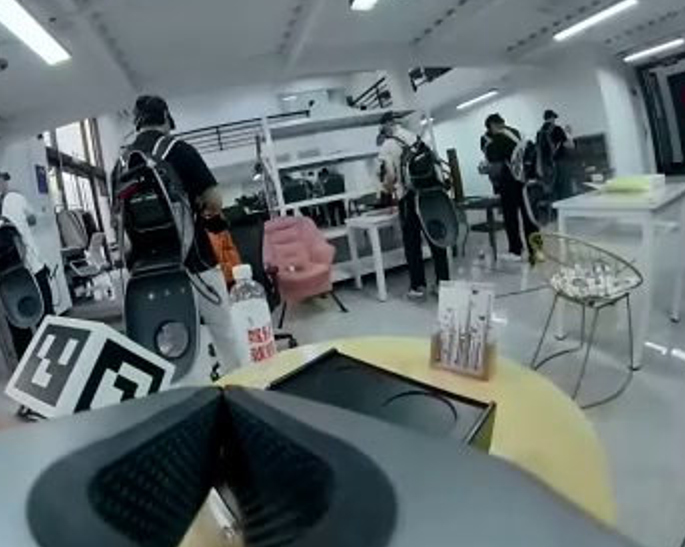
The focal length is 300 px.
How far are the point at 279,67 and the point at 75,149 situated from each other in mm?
3802

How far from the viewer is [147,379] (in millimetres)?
166

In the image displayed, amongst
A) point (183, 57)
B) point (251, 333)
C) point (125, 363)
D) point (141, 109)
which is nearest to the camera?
point (125, 363)

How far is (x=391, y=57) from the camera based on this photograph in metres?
3.62

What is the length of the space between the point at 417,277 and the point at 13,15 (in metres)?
3.55

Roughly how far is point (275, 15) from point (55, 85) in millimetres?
2496

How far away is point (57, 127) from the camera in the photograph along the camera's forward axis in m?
2.26

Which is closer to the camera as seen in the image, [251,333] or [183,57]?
[251,333]

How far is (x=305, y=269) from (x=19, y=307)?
244.4 centimetres

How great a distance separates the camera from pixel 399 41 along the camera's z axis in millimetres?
3529

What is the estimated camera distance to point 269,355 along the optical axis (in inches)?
19.24

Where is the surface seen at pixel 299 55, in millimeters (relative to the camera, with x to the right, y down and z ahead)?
(-327, -2446, 2952)

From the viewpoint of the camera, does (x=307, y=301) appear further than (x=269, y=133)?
Yes

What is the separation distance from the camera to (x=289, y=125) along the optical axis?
2878 millimetres

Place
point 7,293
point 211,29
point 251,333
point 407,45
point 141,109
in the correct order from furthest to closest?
point 407,45
point 211,29
point 7,293
point 141,109
point 251,333

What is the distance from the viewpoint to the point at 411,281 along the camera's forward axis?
2.87 meters

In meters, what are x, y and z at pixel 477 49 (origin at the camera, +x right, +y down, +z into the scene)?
(2.253, -3.179, 4.007)

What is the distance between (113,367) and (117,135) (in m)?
5.37

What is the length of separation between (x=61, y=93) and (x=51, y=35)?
1705 millimetres

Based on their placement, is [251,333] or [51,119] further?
[51,119]

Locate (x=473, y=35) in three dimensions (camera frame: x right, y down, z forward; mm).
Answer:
(2020, -3072, 3569)

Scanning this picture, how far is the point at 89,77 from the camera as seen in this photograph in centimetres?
204.4

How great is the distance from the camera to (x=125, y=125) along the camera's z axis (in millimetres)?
3654
